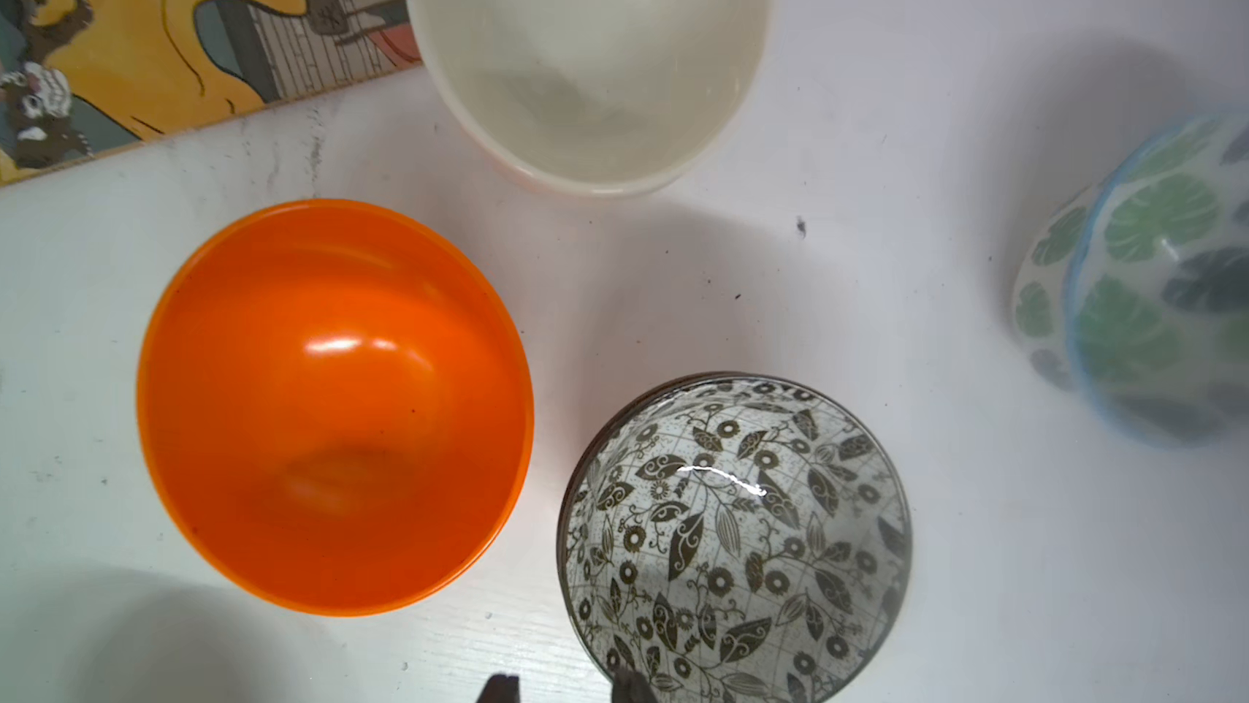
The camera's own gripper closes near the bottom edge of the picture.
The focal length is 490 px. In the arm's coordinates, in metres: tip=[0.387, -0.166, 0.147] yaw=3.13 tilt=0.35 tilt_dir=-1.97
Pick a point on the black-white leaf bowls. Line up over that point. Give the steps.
Black-white leaf bowls: pixel (735, 546)
Spot straight below the gripper: (529, 488)
Offset right in the image ≈ 0.086 m
Offset up in the image ≈ -0.019 m
Image right, in the arm's axes = (cos(yaw), sin(yaw)) = (cos(3.13), sin(3.13)) = (-1.000, 0.012)
Image up, in the arm's axes = (-sin(yaw), cos(yaw)) = (-0.012, -1.000)
Move = offset right * image right + offset up * image up = 0.086 * (-1.000, 0.012) + (-0.019) * (-0.012, -1.000) = (-0.086, 0.020) m
Target = tip + move = (0.387, -0.166) + (-0.086, 0.020) = (0.301, -0.146) m
Distance to move = sqrt((-0.086)^2 + 0.020^2) = 0.088 m
Lined up before the move (within 0.02 m)? 0.088 >= 0.02, so no
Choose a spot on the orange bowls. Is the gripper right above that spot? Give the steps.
Orange bowls: pixel (331, 409)
Spot straight below the gripper: (529, 488)
Offset right in the image ≈ -0.076 m
Offset up in the image ≈ 0.039 m
Image right, in the arm's axes = (cos(yaw), sin(yaw)) = (cos(3.13), sin(3.13)) = (-1.000, 0.012)
Image up, in the arm's axes = (-sin(yaw), cos(yaw)) = (-0.012, -1.000)
Move = offset right * image right + offset up * image up = -0.076 * (-1.000, 0.012) + 0.039 * (-0.012, -1.000) = (0.076, -0.040) m
Target = tip + move = (0.387, -0.166) + (0.076, -0.040) = (0.463, -0.206) m
Distance to move = sqrt(0.076^2 + (-0.040)^2) = 0.086 m
Lined up (within 0.02 m)? 0.086 >= 0.02, so no
